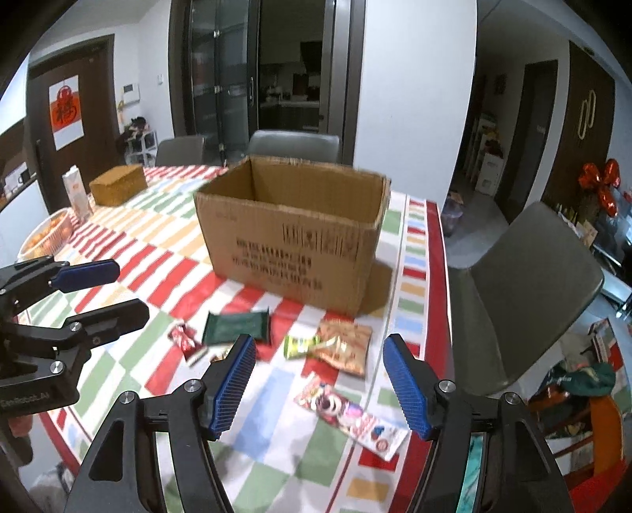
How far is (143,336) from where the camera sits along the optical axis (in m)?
0.274

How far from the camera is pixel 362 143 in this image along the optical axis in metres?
1.237

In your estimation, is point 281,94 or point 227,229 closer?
point 227,229

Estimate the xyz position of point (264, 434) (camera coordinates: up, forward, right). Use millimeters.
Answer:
(-166, 205, -56)

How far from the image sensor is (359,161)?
131.8 cm

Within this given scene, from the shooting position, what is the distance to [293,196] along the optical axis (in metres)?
0.385

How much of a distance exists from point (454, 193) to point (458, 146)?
0.999 meters

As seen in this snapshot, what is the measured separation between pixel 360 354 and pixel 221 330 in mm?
173

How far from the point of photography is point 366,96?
3.411 ft

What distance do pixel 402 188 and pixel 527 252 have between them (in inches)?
38.12

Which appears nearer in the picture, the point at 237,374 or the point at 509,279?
the point at 237,374

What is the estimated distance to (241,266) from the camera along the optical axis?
1.061 feet

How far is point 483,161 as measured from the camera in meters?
2.441

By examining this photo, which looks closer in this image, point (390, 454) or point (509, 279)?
point (390, 454)

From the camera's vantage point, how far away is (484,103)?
2.536 m

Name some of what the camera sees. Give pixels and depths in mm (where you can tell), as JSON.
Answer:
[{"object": "red-wrapped sweet", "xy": [184, 339], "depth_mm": 260}, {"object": "orange snack bag", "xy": [346, 345], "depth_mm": 247}, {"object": "lime-green candy", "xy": [302, 345], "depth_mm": 274}, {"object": "long pink-and-white packet", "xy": [352, 414], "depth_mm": 216}, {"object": "woven brown box", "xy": [119, 190], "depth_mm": 559}, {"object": "carton", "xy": [77, 193]}]

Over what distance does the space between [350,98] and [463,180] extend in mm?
2801

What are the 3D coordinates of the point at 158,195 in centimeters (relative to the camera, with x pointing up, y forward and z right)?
(23.9, 61.3, -50.3)
